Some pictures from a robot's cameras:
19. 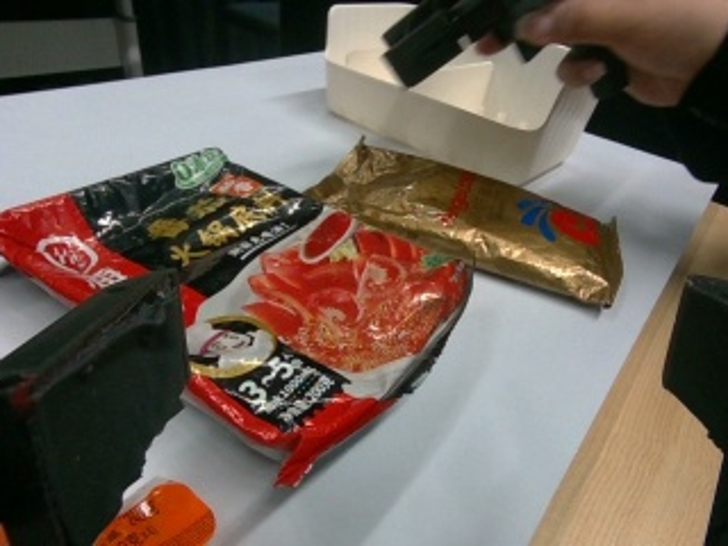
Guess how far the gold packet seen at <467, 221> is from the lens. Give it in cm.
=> 30.4
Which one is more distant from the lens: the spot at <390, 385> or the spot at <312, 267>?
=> spot at <312, 267>
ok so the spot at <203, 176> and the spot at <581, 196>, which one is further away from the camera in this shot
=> spot at <581, 196>
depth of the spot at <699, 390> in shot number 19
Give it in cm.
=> 7.8
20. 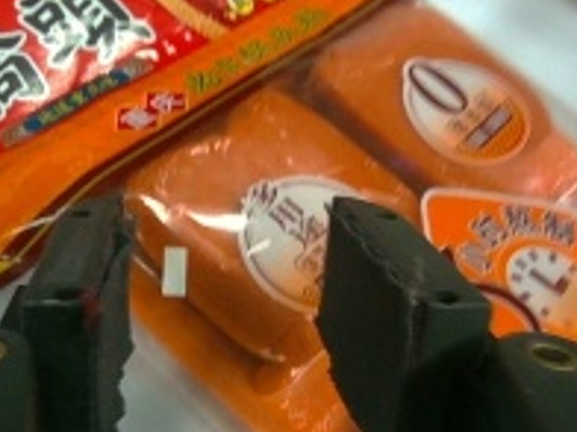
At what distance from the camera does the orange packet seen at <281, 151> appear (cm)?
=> 15.7
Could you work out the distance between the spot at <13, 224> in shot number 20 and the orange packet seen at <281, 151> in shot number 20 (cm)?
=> 6.5
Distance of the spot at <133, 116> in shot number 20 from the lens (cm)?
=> 15.5
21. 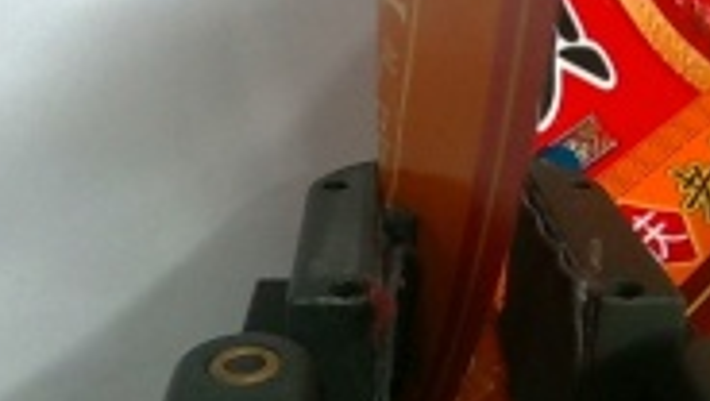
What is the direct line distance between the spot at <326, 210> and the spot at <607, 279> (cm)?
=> 3.0
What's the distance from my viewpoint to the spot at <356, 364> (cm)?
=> 7.4
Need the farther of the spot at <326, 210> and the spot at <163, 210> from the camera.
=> spot at <163, 210>
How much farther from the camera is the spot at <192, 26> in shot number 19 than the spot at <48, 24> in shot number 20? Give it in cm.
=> 205.5
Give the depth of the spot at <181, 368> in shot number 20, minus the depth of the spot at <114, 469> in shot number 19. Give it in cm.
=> 6.8
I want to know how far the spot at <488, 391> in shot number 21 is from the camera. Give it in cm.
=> 9.4
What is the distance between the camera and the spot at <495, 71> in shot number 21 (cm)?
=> 7.1
